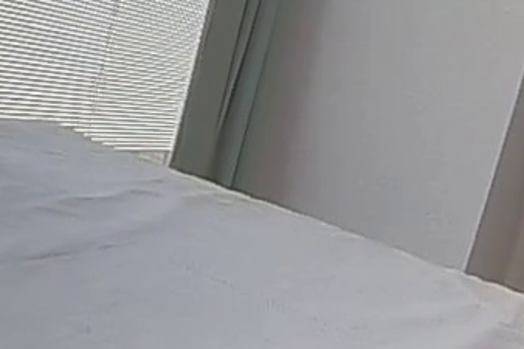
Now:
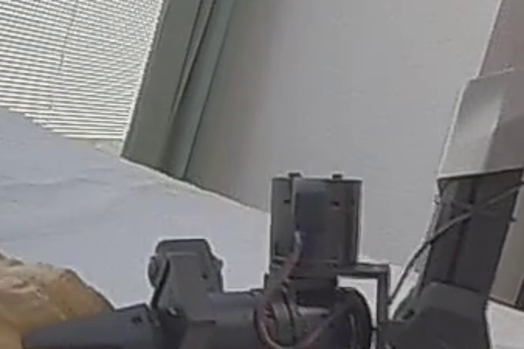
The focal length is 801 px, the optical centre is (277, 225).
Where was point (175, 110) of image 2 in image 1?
[222, 120]
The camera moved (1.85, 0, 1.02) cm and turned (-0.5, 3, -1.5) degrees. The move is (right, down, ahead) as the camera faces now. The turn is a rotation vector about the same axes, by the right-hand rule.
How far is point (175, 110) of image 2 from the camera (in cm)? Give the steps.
In image 1: (222, 120)
Lens distortion: small
With the camera's turn undone = (222, 120) rotated by (0.5, -3, 1.5) degrees = (182, 110)
Parallax in x = 182 - 175 = 7 px, too small to triangulate
Estimated depth ~ 224.0 cm
